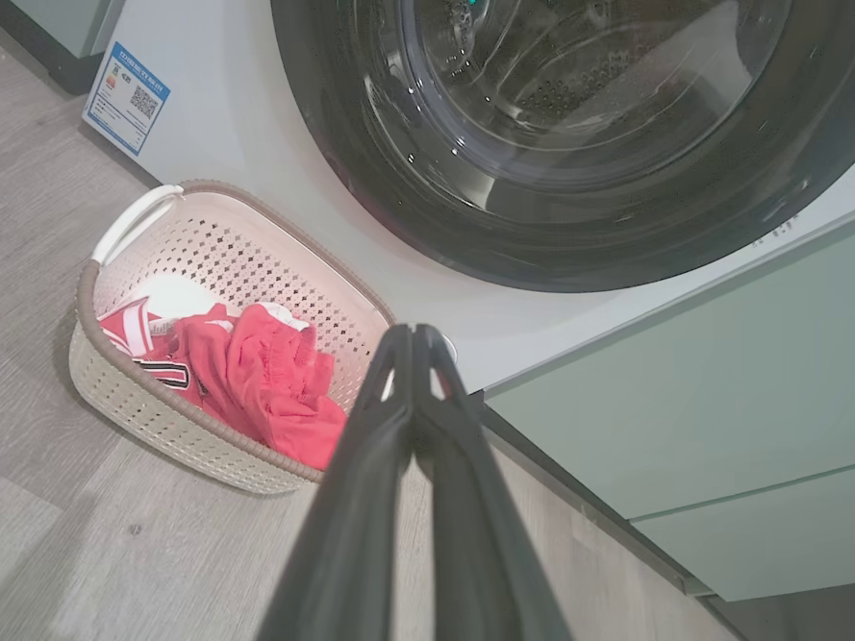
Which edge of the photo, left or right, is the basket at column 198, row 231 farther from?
right

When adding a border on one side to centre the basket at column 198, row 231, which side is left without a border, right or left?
right

